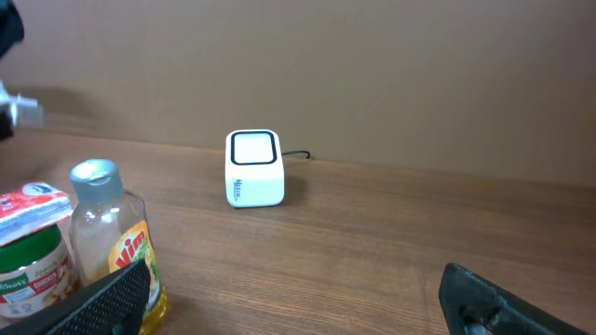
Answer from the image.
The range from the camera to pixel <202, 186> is 537 mm.
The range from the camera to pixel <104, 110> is 711 mm.
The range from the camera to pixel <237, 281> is 340 mm.
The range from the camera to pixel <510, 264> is 374 mm.
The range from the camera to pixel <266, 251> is 387 mm.
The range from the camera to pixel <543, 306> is 319 mm.
